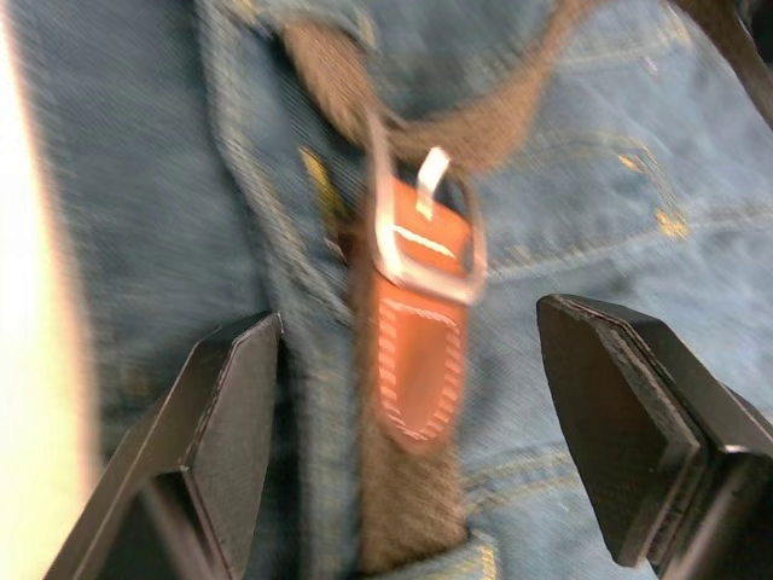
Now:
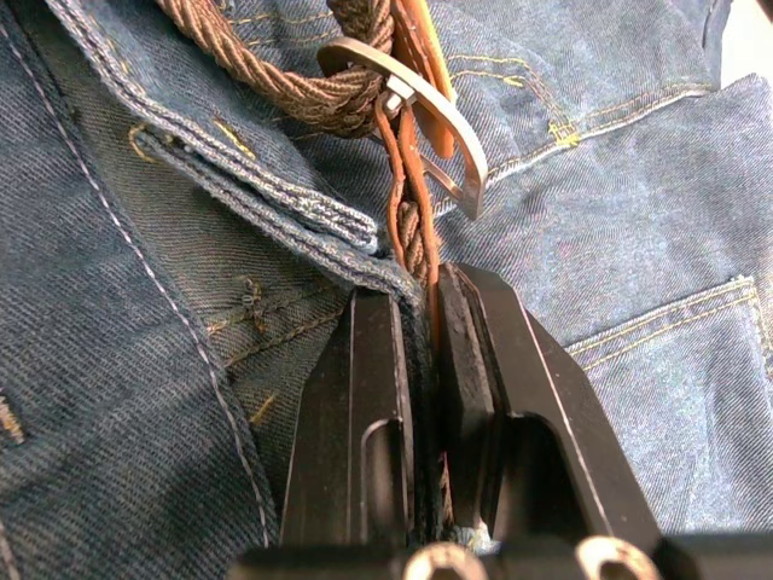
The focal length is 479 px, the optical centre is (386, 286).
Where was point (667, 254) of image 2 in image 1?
[754, 362]
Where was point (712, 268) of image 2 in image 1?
out of view
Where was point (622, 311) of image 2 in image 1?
hidden
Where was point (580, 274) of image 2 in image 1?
hidden
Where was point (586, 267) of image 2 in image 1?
hidden
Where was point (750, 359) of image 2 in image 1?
out of view
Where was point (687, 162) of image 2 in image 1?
out of view
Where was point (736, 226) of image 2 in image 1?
out of view
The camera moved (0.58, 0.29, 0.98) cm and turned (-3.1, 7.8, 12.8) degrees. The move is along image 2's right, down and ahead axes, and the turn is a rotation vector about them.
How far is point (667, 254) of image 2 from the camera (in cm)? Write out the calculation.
Match in image 1: (754, 362)
Lens distortion: small
Corrected for the turn = (754, 362) rotated by (3.1, -7.8, -12.8) degrees = (663, 261)
Disparity in y = 261 - 254 = 7 px, too small to triangulate
Depth ≈ 18.8 cm
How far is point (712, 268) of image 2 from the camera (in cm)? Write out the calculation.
Match in image 1: out of view, so can't triangulate
Depth ≈ 19.8 cm
